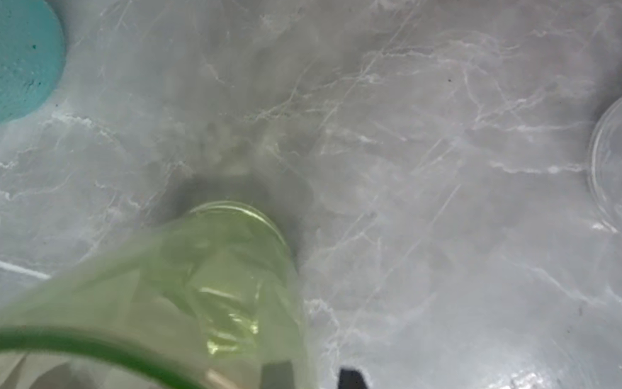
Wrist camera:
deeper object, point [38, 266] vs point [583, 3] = Point [38, 266].
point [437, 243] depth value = 20.3 cm.
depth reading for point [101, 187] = 20.8 cm.
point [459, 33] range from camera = 19.1 cm.
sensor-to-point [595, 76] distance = 19.0 cm.
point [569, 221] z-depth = 19.8 cm.
